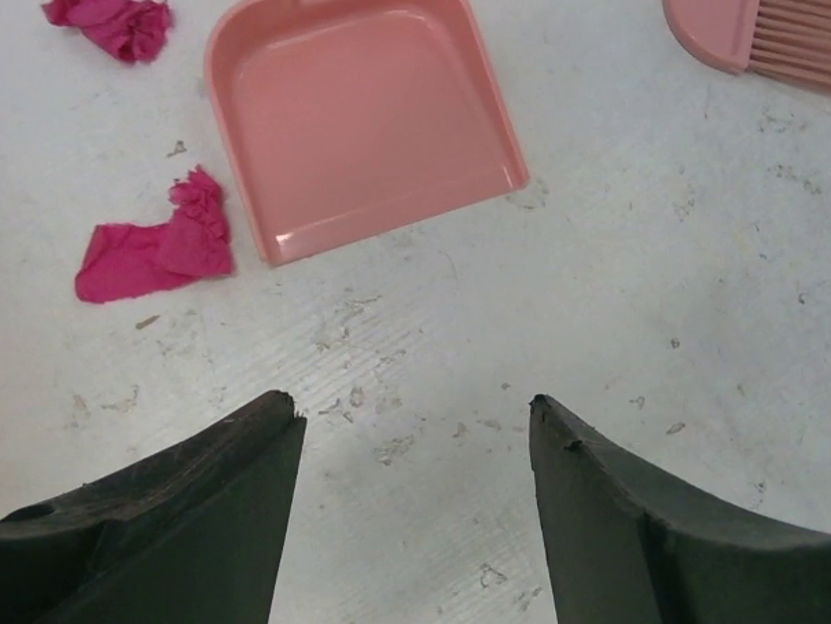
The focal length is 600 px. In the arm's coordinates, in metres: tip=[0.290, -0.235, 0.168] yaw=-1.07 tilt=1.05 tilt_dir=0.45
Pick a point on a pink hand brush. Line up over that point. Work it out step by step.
Pink hand brush: at (787, 40)
Where the gripper would land: (399, 418)
Gap right in the picture ≈ 0.220 m
Gap up in the picture ≈ 0.216 m
Picture right, in the arm's axes = (cos(yaw), sin(yaw)) = (cos(-1.07), sin(-1.07)) = (0.480, -0.877)
Picture up, in the arm's axes = (-sin(yaw), cos(yaw)) = (0.877, 0.480)
Move = gap right × picture right + gap up × picture up = 0.220 × (0.480, -0.877) + 0.216 × (0.877, 0.480) = (0.295, -0.089) m
Target = tip + move = (0.290, -0.235) + (0.295, -0.089) = (0.585, -0.324) m
Length of the move = √(0.295² + (-0.089)²) = 0.308 m
Lined up to begin with (within 0.02 m)? 0.308 ≥ 0.02, so no
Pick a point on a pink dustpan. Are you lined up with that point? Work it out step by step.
Pink dustpan: at (371, 143)
Where the gripper would land: (399, 418)
Gap right in the picture ≈ -0.017 m
Gap up in the picture ≈ 0.145 m
Picture right, in the arm's axes = (cos(yaw), sin(yaw)) = (cos(-1.07), sin(-1.07)) = (0.480, -0.877)
Picture up, in the arm's axes = (-sin(yaw), cos(yaw)) = (0.877, 0.480)
Move = gap right × picture right + gap up × picture up = -0.017 × (0.480, -0.877) + 0.145 × (0.877, 0.480) = (0.119, 0.085) m
Target = tip + move = (0.290, -0.235) + (0.119, 0.085) = (0.409, -0.150) m
Length of the move = √(0.119² + 0.085²) = 0.146 m
Lined up (within 0.02 m)? 0.146 ≥ 0.02, so no
